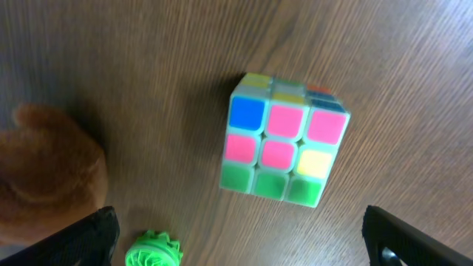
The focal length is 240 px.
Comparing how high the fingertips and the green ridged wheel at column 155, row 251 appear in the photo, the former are higher.
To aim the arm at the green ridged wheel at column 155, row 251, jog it 3 inches to the left and 5 inches down.
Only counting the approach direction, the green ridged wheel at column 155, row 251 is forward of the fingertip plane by 3 inches.
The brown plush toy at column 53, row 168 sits 5 inches from the gripper's fingertips.
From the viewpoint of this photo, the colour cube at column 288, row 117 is 4 inches away.
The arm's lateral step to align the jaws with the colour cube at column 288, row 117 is 1 inch to the right.
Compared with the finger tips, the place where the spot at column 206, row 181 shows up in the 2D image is higher.
